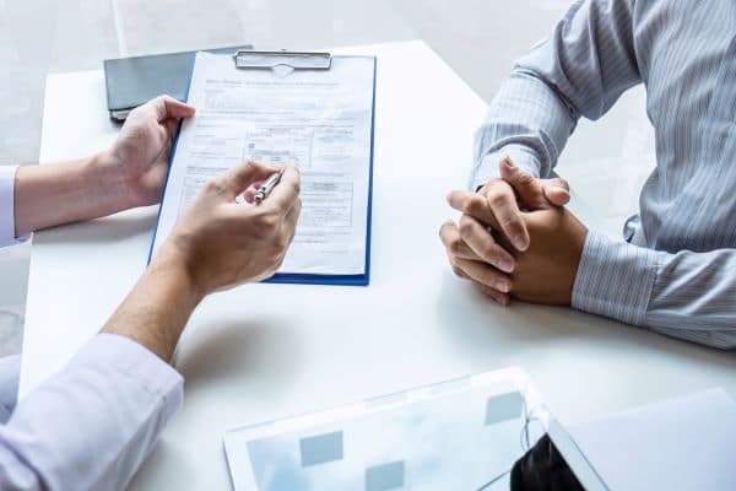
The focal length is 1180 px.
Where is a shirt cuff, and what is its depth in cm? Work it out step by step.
Position in the image: (135, 367)
Endpoints: (88, 341), (183, 394)
Size in the image = sqrt((183 - 88)^2 + (394 - 341)^2) = 109 px
Actual size ≈ 10.0 cm
Depth = focal length * actual size / size in the image = 1180 * 10.0 / 109 = 108.3 cm
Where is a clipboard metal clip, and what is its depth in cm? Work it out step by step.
Position in the image: (282, 59)
Endpoints: (233, 58), (331, 60)
Size in the image = sqrt((331 - 233)^2 + (60 - 58)^2) = 98 px
Actual size ≈ 12.5 cm
Depth = focal length * actual size / size in the image = 1180 * 12.5 / 98 = 150.5 cm
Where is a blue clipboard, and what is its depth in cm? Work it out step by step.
Position in the image: (368, 215)
Endpoints: (275, 53), (319, 284)
Size in the image = sqrt((319 - 275)^2 + (284 - 53)^2) = 235 px
Actual size ≈ 25.3 cm
Depth = focal length * actual size / size in the image = 1180 * 25.3 / 235 = 127.0 cm
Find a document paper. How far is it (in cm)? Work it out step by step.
Position in the image: (279, 139)
Endpoints: (190, 82), (367, 210)
Size in the image = sqrt((367 - 190)^2 + (210 - 82)^2) = 218 px
Actual size ≈ 25.9 cm
Depth = focal length * actual size / size in the image = 1180 * 25.9 / 218 = 140.2 cm
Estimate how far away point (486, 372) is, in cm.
117.7
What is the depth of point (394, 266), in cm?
129.8
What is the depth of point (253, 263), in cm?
120.9
